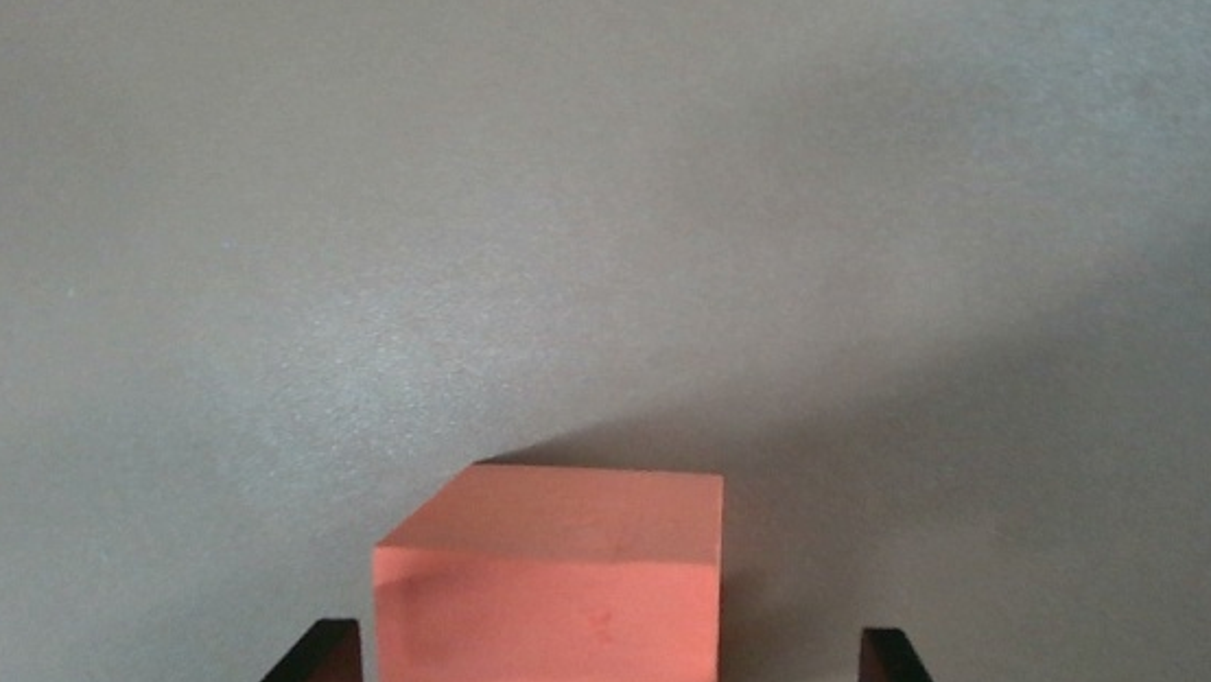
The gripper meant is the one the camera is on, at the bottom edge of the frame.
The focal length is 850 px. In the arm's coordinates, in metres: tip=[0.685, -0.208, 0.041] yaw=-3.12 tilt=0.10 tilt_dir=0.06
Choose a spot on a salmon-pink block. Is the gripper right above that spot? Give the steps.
Salmon-pink block: at (549, 597)
Spot straight below the gripper: (611, 670)
Offset right in the image ≈ -0.008 m
Offset up in the image ≈ 0.020 m
Image right, in the arm's axes = (cos(yaw), sin(yaw)) = (cos(-3.12), sin(-3.12)) = (-1.000, -0.022)
Image up, in the arm's axes = (-sin(yaw), cos(yaw)) = (0.022, -1.000)
Move = offset right × image right + offset up × image up = -0.008 × (-1.000, -0.022) + 0.020 × (0.022, -1.000) = (0.008, -0.020) m
Goal = tip + move = (0.685, -0.208) + (0.008, -0.020) = (0.693, -0.228) m
Distance to move = √(0.008² + (-0.020)²) = 0.022 m
Lined up (within 0.02 m)? 0.022 ≥ 0.02, so no
